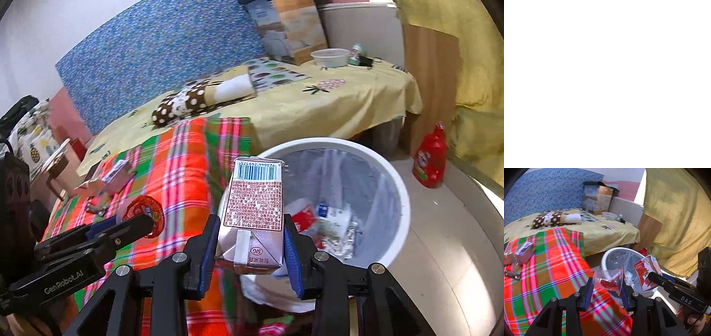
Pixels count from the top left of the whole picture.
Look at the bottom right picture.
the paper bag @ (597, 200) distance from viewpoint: 90.7 centimeters
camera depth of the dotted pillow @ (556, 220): 51.8 centimeters
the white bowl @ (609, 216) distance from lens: 98.0 centimeters
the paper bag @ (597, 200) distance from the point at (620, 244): 73.1 centimeters
